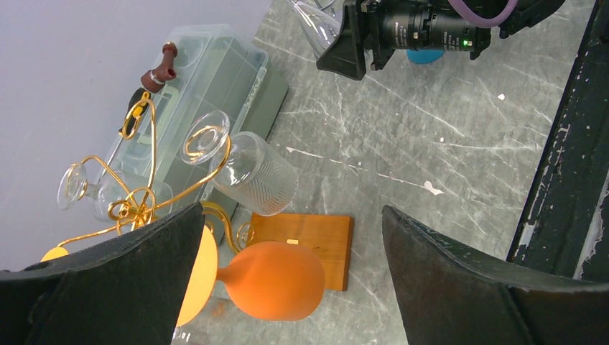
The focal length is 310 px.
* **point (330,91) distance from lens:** 653 millimetres
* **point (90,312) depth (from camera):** 72 millimetres
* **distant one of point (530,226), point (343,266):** point (343,266)
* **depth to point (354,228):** 528 millimetres
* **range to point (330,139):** 614 millimetres
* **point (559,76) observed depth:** 444 millimetres
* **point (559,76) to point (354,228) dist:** 378 millimetres
